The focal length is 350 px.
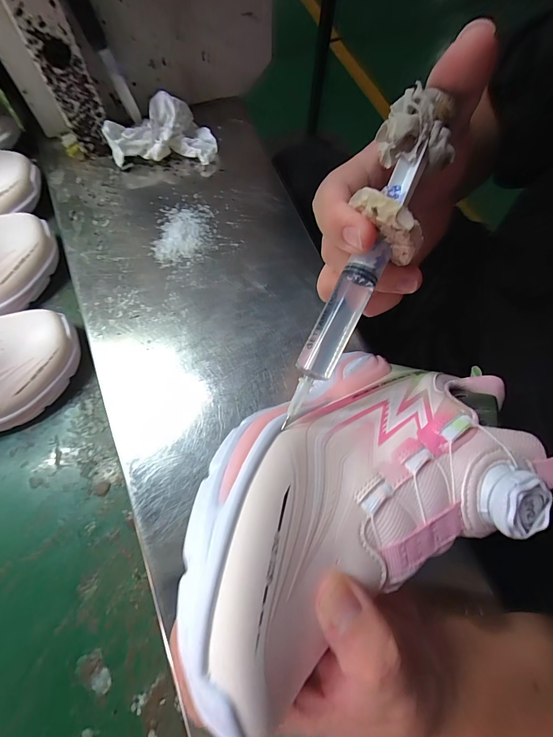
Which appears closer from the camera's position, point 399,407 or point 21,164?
point 399,407

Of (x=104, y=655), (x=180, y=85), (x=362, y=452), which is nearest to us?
(x=362, y=452)

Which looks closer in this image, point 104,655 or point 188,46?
point 104,655

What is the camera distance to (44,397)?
0.312m

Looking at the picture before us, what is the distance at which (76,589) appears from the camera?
0.281m

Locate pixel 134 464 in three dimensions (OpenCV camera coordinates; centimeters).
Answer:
(-11.5, 7.8, 28.3)

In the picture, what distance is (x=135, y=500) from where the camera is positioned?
0.899 ft

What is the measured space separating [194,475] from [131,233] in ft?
0.825

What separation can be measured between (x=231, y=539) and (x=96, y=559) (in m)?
0.237

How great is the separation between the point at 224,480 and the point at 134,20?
436 mm

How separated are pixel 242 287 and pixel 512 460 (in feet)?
0.852

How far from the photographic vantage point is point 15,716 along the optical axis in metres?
0.256

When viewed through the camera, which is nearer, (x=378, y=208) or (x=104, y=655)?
(x=378, y=208)

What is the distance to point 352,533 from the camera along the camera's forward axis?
138 mm

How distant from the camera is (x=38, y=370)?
0.298 m

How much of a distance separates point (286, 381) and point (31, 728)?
12.55 inches

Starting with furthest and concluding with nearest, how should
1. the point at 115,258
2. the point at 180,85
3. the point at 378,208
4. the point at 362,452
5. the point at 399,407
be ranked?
the point at 180,85, the point at 115,258, the point at 399,407, the point at 362,452, the point at 378,208

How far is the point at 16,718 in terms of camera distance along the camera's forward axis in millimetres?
256

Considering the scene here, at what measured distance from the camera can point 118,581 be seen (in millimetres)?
283

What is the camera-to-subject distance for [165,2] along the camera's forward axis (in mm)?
325

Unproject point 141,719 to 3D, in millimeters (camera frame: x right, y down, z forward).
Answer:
(-98, 255, 253)

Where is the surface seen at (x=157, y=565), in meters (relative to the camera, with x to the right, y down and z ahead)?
(-0.088, 0.145, 0.257)

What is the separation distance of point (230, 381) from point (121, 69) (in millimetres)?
333
